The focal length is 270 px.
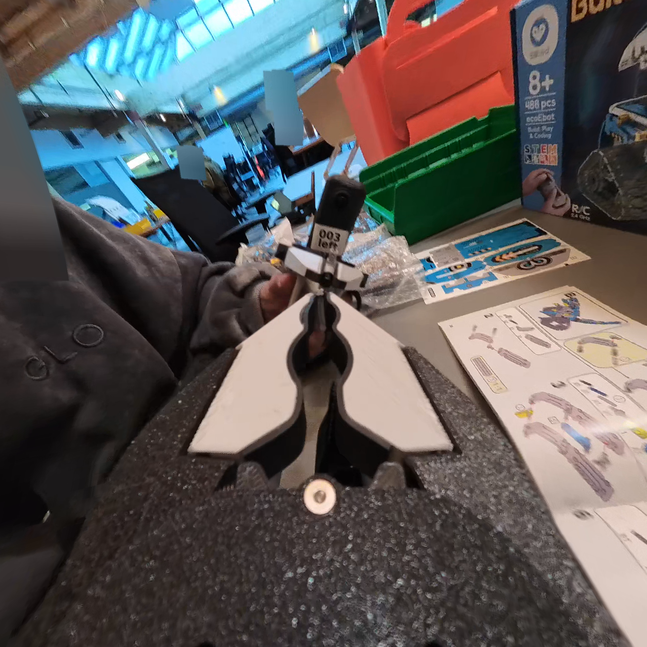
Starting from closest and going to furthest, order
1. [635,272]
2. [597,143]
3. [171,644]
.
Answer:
[171,644] < [635,272] < [597,143]

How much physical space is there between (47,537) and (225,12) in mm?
6917

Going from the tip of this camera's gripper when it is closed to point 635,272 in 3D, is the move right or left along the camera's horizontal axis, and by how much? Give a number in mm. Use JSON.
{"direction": "right", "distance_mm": 290}

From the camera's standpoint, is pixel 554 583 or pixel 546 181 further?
pixel 546 181

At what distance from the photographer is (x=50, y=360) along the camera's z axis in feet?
0.861

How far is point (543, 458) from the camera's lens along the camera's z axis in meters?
0.159

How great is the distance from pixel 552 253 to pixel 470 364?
7.59 inches

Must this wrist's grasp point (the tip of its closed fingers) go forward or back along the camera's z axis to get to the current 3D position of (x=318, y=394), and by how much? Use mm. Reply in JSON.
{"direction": "forward", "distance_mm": 134}

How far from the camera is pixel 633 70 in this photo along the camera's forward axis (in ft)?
0.733

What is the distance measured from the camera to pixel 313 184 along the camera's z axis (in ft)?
3.972

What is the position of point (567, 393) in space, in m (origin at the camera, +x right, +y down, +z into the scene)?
(0.161, 0.046, 0.179)

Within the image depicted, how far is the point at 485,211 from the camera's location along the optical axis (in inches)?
17.22

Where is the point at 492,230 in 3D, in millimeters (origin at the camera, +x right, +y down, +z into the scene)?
(246, -134, 394)

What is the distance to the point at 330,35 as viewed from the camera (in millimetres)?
4882

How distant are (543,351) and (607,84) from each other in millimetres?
251

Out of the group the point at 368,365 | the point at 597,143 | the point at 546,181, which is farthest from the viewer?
the point at 546,181

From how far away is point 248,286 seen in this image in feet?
1.155

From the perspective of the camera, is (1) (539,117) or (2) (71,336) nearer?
(2) (71,336)

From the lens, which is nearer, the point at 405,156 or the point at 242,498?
the point at 242,498

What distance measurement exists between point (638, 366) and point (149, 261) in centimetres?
49.9

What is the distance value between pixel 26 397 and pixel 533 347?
43.8 cm

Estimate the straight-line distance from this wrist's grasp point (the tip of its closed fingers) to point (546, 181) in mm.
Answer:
386

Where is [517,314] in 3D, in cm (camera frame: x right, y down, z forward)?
(18.7, -0.9, 26.2)

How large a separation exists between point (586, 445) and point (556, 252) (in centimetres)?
24.4

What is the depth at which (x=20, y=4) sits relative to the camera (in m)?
3.182

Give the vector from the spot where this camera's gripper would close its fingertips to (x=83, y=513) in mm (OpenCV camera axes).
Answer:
(-218, 188, 95)

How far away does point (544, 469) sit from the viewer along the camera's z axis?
157 mm
